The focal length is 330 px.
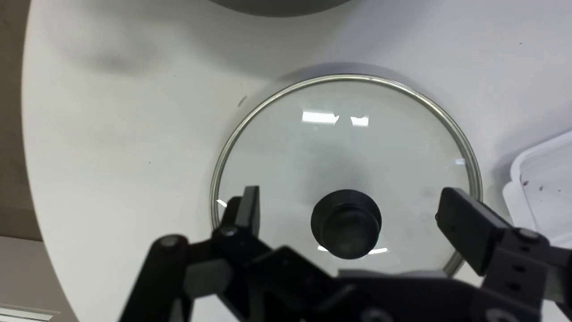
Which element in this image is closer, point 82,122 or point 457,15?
point 457,15

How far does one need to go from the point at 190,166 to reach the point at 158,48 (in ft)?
0.367

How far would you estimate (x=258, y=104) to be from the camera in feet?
0.996

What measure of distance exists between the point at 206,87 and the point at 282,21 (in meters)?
0.091

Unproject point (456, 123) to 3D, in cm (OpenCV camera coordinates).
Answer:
(15.4, -3.6, 29.8)

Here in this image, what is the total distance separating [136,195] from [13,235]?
117.6 centimetres

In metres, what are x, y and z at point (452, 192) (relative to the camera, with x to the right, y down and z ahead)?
(0.076, 0.014, 0.150)

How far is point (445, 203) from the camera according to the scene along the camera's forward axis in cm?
15.5

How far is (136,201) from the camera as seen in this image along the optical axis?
33.0 cm

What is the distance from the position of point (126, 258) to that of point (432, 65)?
13.95 inches

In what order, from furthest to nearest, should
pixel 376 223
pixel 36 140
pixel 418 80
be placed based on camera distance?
1. pixel 36 140
2. pixel 418 80
3. pixel 376 223

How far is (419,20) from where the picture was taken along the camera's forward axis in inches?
11.10

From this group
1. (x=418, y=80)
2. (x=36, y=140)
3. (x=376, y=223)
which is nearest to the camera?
(x=376, y=223)

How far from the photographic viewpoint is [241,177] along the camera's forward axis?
31.6cm

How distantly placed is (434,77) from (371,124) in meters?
0.068

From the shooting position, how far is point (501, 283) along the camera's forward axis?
0.086 meters

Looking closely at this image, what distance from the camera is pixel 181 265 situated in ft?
0.319

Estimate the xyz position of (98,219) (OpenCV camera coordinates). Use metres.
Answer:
(-0.194, 0.059, 0.337)

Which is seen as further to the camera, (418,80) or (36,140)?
(36,140)

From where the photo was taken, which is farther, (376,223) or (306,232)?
(306,232)

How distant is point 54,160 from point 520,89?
17.45 inches

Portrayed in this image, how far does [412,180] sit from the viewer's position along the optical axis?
1.008 feet

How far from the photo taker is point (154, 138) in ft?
1.037
